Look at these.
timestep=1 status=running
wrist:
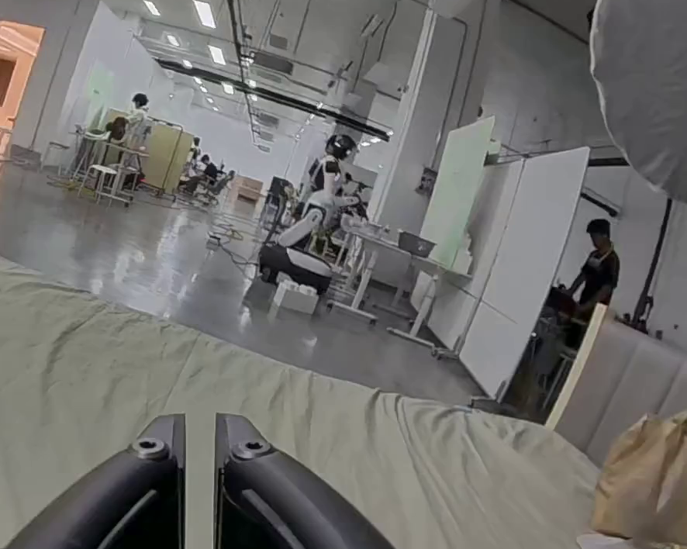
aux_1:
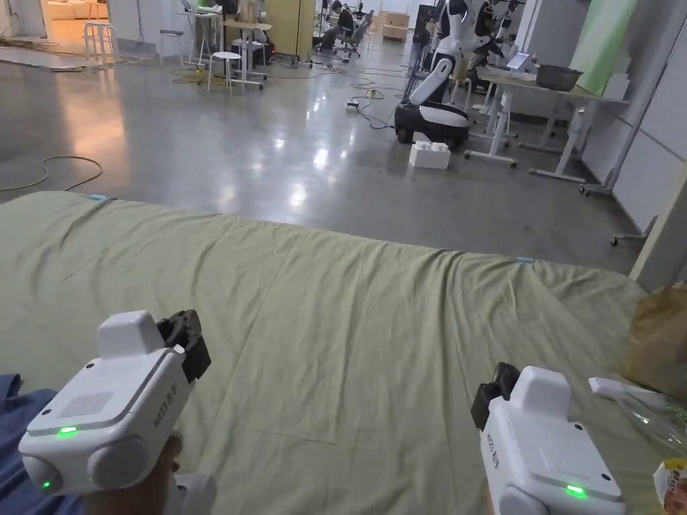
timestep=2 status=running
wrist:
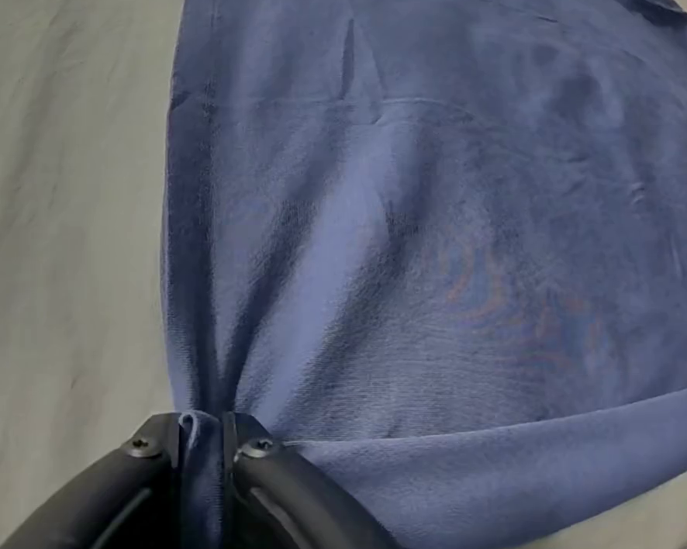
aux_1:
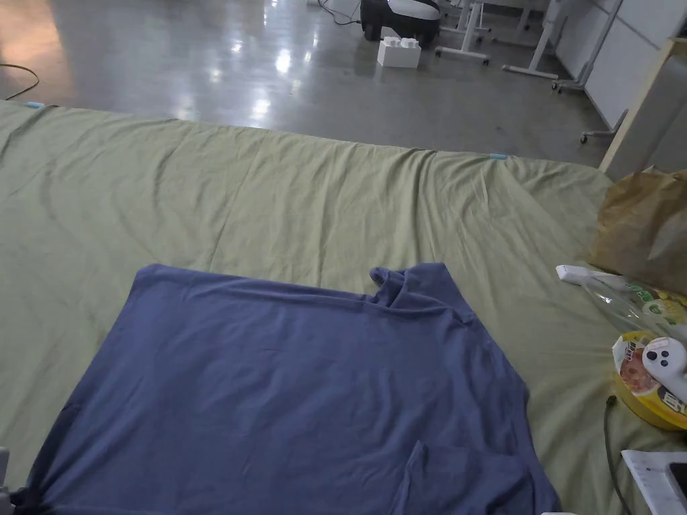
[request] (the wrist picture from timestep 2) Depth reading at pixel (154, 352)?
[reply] 13 cm
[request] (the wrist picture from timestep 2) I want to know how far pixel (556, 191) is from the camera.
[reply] 20 cm
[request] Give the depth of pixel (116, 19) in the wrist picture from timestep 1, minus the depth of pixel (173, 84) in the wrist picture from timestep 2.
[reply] 549 cm
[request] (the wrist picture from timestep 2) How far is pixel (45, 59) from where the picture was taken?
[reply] 16 cm
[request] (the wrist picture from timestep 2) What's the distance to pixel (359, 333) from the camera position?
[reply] 15 cm
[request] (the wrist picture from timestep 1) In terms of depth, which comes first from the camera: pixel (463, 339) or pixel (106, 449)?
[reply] pixel (106, 449)
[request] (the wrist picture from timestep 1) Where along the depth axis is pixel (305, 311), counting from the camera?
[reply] 355 cm
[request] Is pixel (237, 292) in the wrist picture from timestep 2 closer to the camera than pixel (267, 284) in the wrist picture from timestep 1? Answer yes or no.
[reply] yes
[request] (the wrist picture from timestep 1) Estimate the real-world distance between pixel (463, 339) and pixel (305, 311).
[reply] 137 cm
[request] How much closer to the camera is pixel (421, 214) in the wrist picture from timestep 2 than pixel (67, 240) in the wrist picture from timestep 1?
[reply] 277 cm
